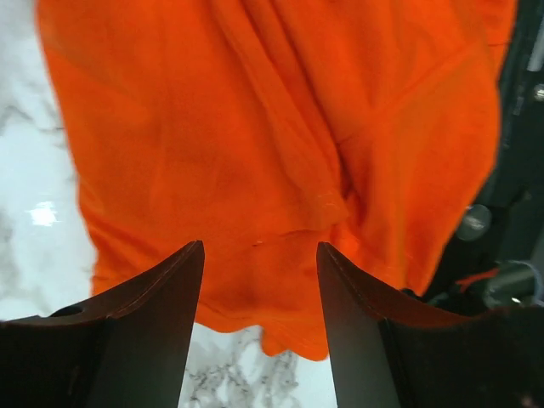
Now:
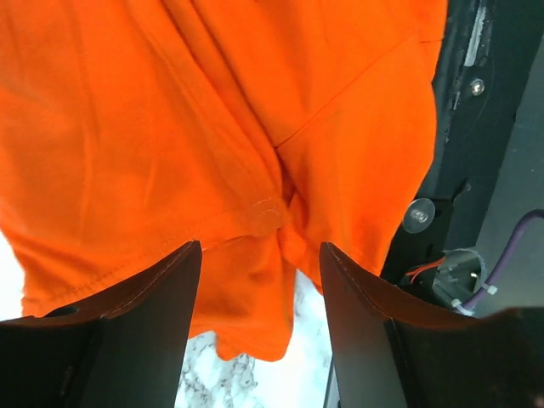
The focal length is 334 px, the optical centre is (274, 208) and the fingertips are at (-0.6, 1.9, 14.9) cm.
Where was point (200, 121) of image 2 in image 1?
[269, 115]
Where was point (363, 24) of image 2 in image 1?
[432, 25]
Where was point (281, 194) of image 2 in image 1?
[339, 191]
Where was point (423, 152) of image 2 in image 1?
[482, 158]
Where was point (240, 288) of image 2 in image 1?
[292, 283]
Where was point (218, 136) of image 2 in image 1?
[283, 131]
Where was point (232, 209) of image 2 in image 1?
[291, 203]
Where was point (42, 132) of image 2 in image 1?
[126, 121]
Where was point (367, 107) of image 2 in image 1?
[430, 108]
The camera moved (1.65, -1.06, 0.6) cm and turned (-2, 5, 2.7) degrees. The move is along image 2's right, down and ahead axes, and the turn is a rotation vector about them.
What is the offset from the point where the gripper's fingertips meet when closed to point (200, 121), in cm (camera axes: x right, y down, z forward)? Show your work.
In image 1: (269, 115)
Lens distortion: small
With the camera's turn undone = (269, 115) rotated by (2, -5, -2.7) degrees = (235, 103)
Shift in x = 235 - 200 = 35 px
Pixels from centre = 235 - 274 = -39 px
Depth = (focal length * move right - pixels from centre * move ahead) / shift = (334 * 1.65 - (-39) * 0.6) / 35 = (551.1 - (-23.4)) / 35 = 574.5 / 35 = 16.4 cm
Right of the camera = (x - centre x) * depth / focal length = (200 - 274) * 16.4 / 334 = -3.6 cm
Down from the camera = (y - centre y) * depth / focal length = (121 - 208) * 16.4 / 334 = -4.3 cm
From the fingertips = (right, down, depth) - fingertips = (-3.6, -4.3, 16.4) - (-0.6, 1.9, 14.9) = (-3.0, -6.2, 1.5) cm
If I closed now, would that point be between the fingertips? no
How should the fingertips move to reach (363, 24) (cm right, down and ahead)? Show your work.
In image 1: (432, 25)
Lens distortion: small
With the camera's turn undone = (432, 25) rotated by (2, -5, -2.7) degrees = (392, 10)
Shift in x = 392 - 363 = 29 px
Pixels from centre = 392 - 274 = 118 px
Depth = (focal length * move right - pixels from centre * move ahead) / shift = (334 * 1.65 - 118 * 0.6) / 29 = (551.1 - 70.8) / 29 = 480.3 / 29 = 16.6 cm
Right of the camera = (x - centre x) * depth / focal length = (363 - 274) * 16.6 / 334 = 4.4 cm
Down from the camera = (y - centre y) * depth / focal length = (24 - 208) * 16.6 / 334 = -9.1 cm
From the fingertips = (right, down, depth) - fingertips = (4.4, -9.1, 16.6) - (-0.6, 1.9, 14.9) = (5.0, -11.0, 1.7) cm
If I closed now, would that point be between the fingertips? no
